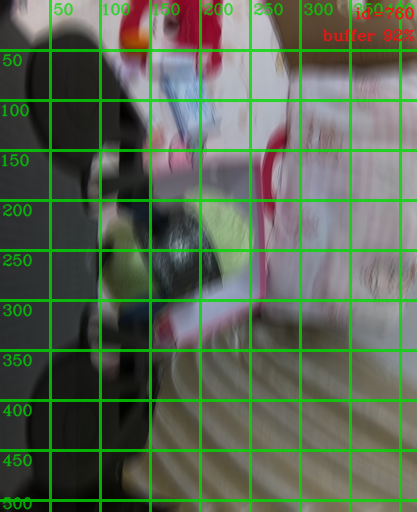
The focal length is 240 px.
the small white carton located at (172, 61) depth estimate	30 cm
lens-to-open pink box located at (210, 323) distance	43 cm
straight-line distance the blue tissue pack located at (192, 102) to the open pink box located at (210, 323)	40 cm
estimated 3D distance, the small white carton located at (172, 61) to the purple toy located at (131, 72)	8 cm
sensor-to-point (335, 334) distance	81 cm
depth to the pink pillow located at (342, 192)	46 cm
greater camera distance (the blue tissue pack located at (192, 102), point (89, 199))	the blue tissue pack located at (192, 102)
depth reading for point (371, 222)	44 cm
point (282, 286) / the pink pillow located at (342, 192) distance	27 cm
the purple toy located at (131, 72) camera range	27 cm
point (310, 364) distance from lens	75 cm
